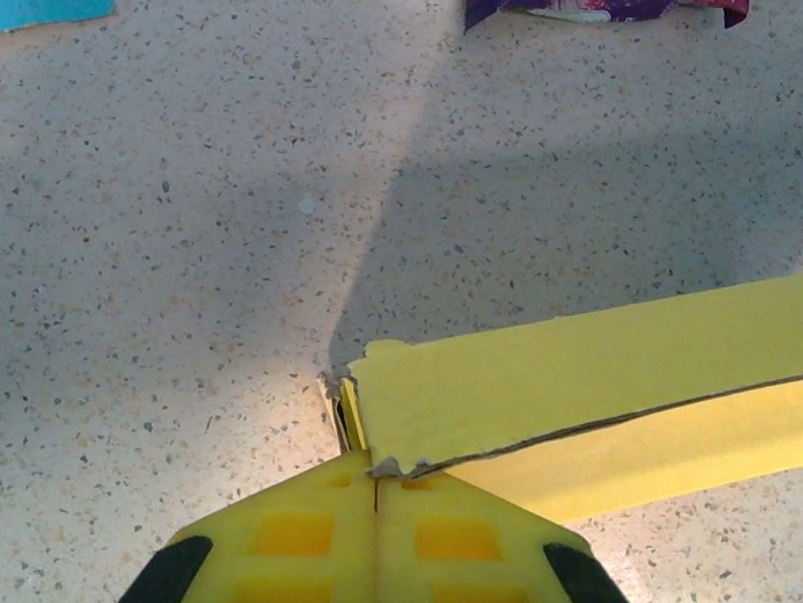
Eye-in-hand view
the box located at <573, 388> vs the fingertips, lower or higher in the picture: Higher.
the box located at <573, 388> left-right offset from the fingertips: 3.4 cm right.
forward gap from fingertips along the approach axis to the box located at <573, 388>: 0.7 cm.
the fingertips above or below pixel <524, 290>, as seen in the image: Below.
